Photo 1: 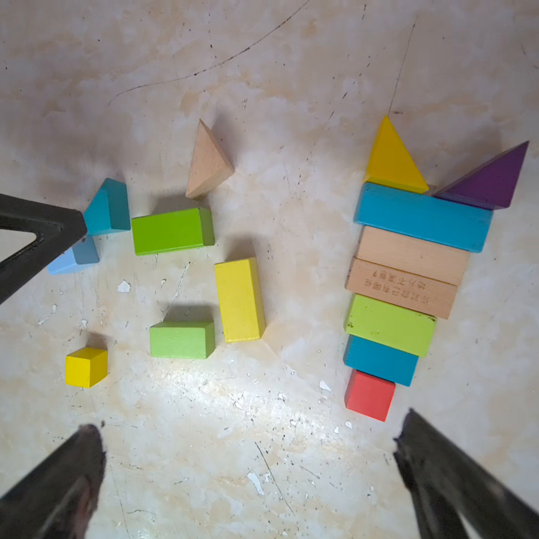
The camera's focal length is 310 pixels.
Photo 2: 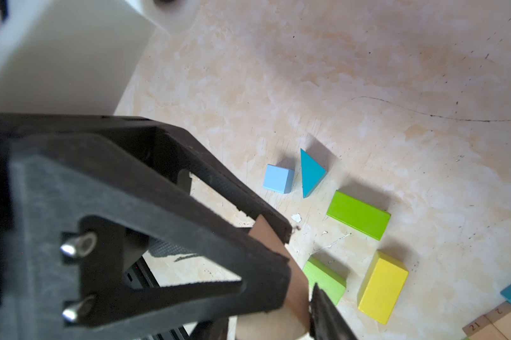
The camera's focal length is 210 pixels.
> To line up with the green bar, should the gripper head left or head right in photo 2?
right
